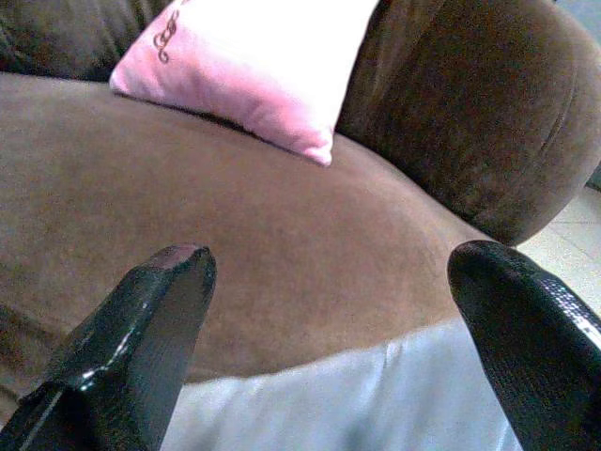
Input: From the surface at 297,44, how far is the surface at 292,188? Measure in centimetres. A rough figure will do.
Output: 19 cm.
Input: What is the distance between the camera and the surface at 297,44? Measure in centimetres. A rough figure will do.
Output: 46 cm.
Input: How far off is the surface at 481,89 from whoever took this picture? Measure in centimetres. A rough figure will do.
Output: 55 cm.
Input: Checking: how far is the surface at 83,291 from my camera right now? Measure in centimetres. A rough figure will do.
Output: 27 cm.
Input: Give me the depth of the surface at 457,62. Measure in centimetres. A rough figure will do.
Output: 58 cm.
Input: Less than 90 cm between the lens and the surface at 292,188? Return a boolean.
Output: True
